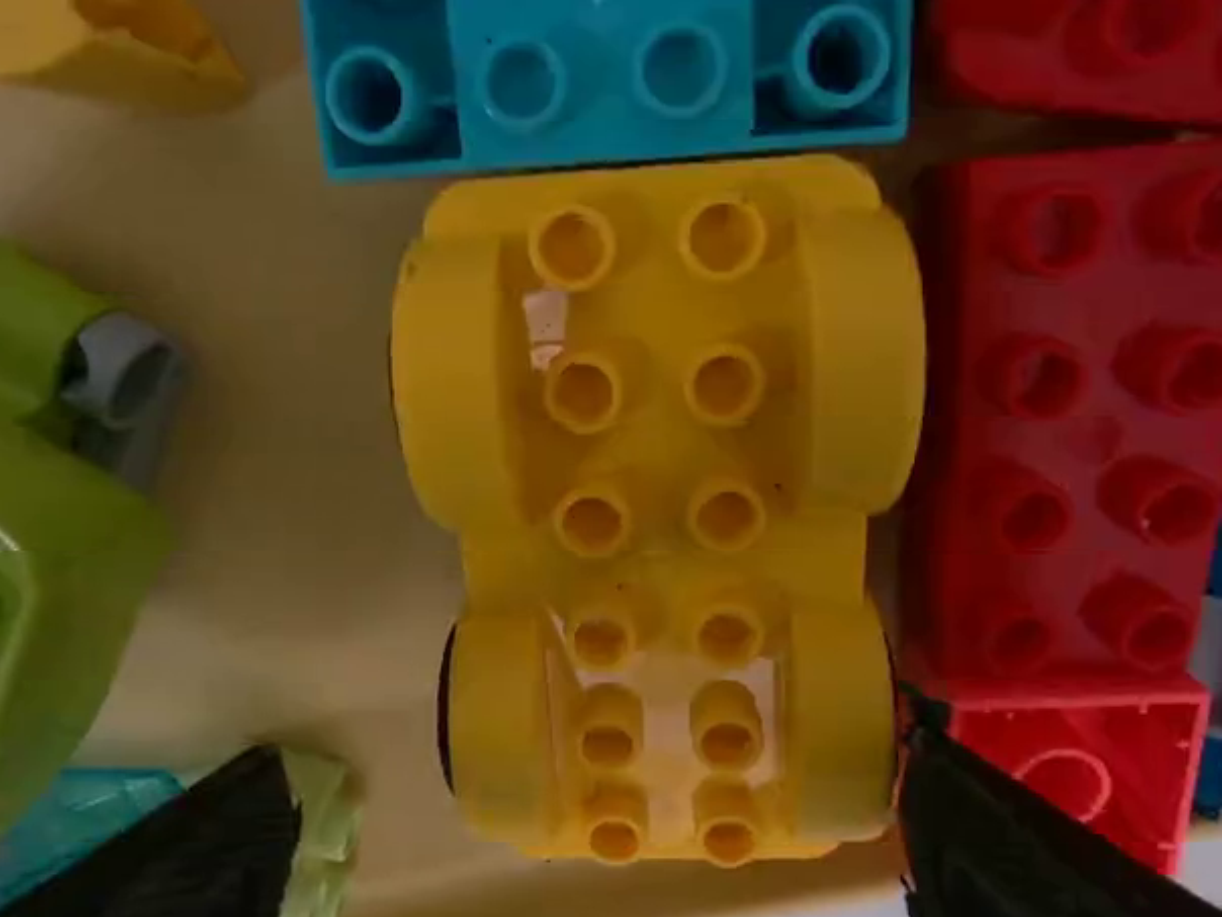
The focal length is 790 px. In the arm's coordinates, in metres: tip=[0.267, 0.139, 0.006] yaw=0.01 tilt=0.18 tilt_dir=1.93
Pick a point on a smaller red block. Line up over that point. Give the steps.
Smaller red block: at (1081, 778)
Spot straight below the gripper: (598, 750)
Offset right in the image ≈ 0.064 m
Offset up in the image ≈ -0.006 m
Image right, in the arm's axes = (cos(yaw), sin(yaw)) = (cos(0.01), sin(0.01)) = (1.000, 0.010)
Image up, in the arm's axes = (-sin(yaw), cos(yaw)) = (-0.010, 1.000)
Move = offset right * image right + offset up * image up = 0.064 * (1.000, 0.010) + (-0.006) * (-0.010, 1.000) = (0.064, -0.005) m
Target = tip + move = (0.267, 0.139) + (0.064, -0.005) = (0.331, 0.134) m
Length of the move = sqrt(0.064^2 + (-0.005)^2) = 0.064 m
Lined up before the move (within 0.02 m)? 0.064 >= 0.02, so no
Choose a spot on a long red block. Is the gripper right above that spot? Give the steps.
Long red block: at (1081, 405)
Spot straight below the gripper: (598, 750)
Offset right in the image ≈ 0.054 m
Offset up in the image ≈ 0.044 m
Image right, in the arm's axes = (cos(yaw), sin(yaw)) = (cos(0.01), sin(0.01)) = (1.000, 0.010)
Image up, in the arm's axes = (-sin(yaw), cos(yaw)) = (-0.010, 1.000)
Move = offset right * image right + offset up * image up = 0.054 * (1.000, 0.010) + 0.044 * (-0.010, 1.000) = (0.054, 0.045) m
Target = tip + move = (0.267, 0.139) + (0.054, 0.045) = (0.321, 0.184) m
Length of the move = sqrt(0.054^2 + 0.045^2) = 0.070 m
Lined up (within 0.02 m)? 0.070 >= 0.02, so no
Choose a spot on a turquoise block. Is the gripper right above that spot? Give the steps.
Turquoise block: at (605, 84)
Spot straight below the gripper: (598, 750)
Offset right in the image ≈ 0.000 m
Offset up in the image ≈ 0.078 m
Image right, in the arm's axes = (cos(yaw), sin(yaw)) = (cos(0.01), sin(0.01)) = (1.000, 0.010)
Image up, in the arm's axes = (-sin(yaw), cos(yaw)) = (-0.010, 1.000)
Move = offset right * image right + offset up * image up = 0.000 * (1.000, 0.010) + 0.078 * (-0.010, 1.000) = (-0.001, 0.078) m
Target = tip + move = (0.267, 0.139) + (-0.001, 0.078) = (0.266, 0.217) m
Length of the move = sqrt((-0.001)^2 + 0.078^2) = 0.078 m
Lined up (within 0.02 m)? 0.078 >= 0.02, so no
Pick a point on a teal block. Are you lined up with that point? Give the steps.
Teal block: at (92, 820)
Spot straight below the gripper: (598, 750)
Offset right in the image ≈ -0.093 m
Offset up in the image ≈ -0.036 m
Image right, in the arm's axes = (cos(yaw), sin(yaw)) = (cos(0.01), sin(0.01)) = (1.000, 0.010)
Image up, in the arm's axes = (-sin(yaw), cos(yaw)) = (-0.010, 1.000)
Move = offset right * image right + offset up * image up = -0.093 * (1.000, 0.010) + (-0.036) * (-0.010, 1.000) = (-0.093, -0.037) m
Target = tip + move = (0.267, 0.139) + (-0.093, -0.037) = (0.174, 0.102) m
Length of the move = sqrt((-0.093)^2 + (-0.037)^2) = 0.100 m
Lined up (within 0.02 m)? 0.100 >= 0.02, so no
